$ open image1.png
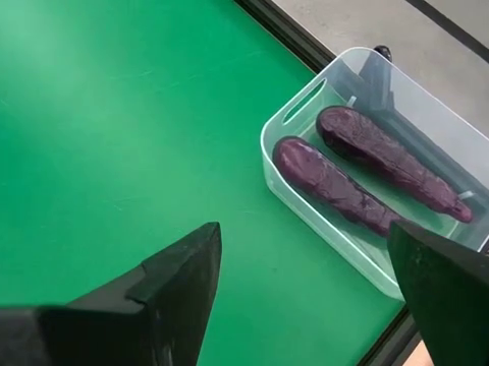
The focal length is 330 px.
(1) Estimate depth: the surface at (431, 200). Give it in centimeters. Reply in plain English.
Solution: It's roughly 28.8 centimeters from the lens.
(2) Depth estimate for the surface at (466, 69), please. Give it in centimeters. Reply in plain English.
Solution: The camera is 134.0 centimeters from the surface at (466, 69).
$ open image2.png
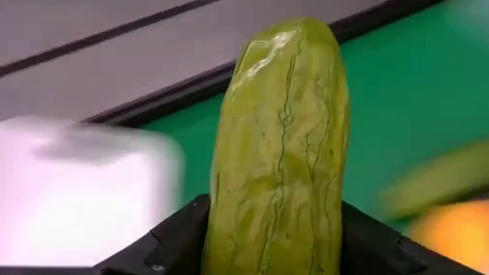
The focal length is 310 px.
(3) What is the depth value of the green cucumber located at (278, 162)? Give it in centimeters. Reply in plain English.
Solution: That's 7.9 centimeters.
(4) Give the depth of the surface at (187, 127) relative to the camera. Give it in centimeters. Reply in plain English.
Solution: It's roughly 32.6 centimeters from the lens.
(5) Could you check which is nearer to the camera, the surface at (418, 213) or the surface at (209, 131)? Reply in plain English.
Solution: I'd say the surface at (418, 213).
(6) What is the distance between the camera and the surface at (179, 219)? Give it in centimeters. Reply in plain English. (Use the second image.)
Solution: I'd say 8.2 centimeters.
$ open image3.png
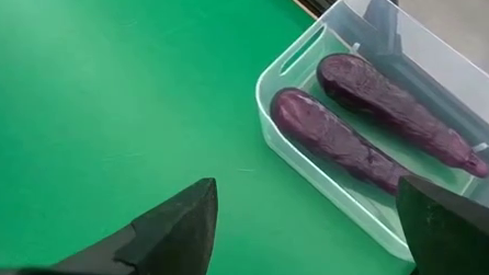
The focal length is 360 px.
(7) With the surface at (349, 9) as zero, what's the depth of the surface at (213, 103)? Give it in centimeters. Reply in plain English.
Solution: That's about 4.5 centimeters.
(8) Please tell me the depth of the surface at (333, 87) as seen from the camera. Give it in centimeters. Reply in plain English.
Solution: 29.8 centimeters or so.
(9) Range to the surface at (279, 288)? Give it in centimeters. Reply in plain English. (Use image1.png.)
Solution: About 29.1 centimeters from the camera.
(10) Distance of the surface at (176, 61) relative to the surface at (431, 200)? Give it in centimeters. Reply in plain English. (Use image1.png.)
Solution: About 29.5 centimeters.
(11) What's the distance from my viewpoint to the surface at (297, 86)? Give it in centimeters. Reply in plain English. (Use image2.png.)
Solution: 8.5 centimeters from the camera.
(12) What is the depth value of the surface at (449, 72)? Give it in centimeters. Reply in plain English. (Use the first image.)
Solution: That's 133.4 centimeters.
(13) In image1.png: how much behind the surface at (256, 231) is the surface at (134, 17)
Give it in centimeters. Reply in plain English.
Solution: It's 7.2 centimeters farther away.
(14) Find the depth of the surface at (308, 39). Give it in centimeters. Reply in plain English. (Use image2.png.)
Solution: It's roughly 9.0 centimeters from the lens.
